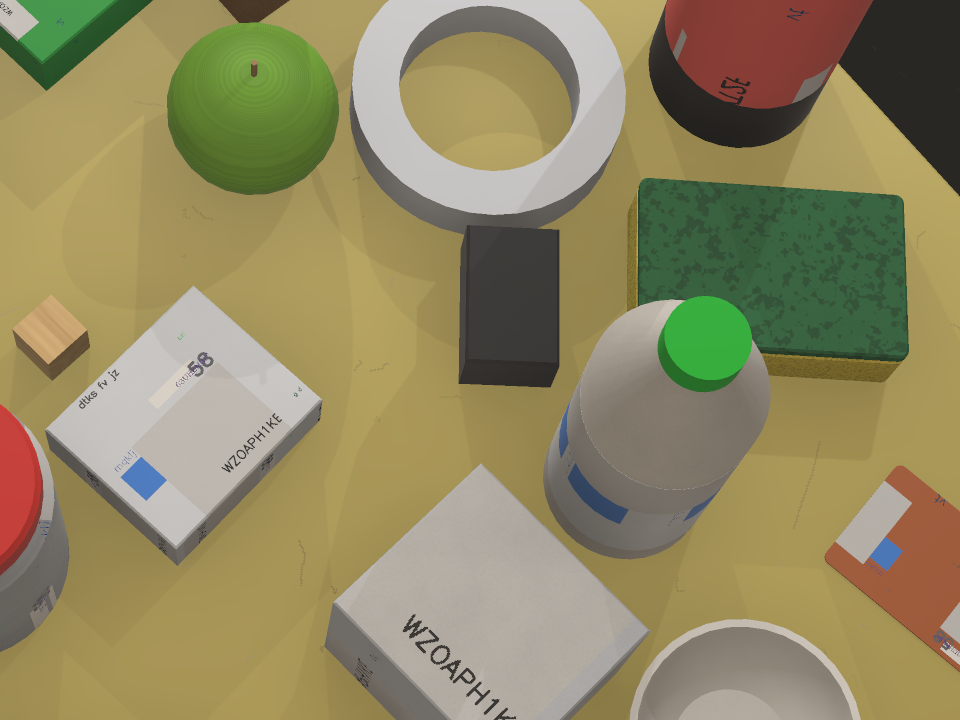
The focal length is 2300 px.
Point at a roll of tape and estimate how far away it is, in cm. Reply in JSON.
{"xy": [467, 188], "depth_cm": 94.3}
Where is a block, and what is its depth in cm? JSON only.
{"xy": [51, 337], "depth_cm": 90.7}
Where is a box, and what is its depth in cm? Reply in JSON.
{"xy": [481, 617], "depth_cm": 82.9}
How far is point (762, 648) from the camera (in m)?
0.897
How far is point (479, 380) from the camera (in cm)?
93.5
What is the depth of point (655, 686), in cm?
88.7
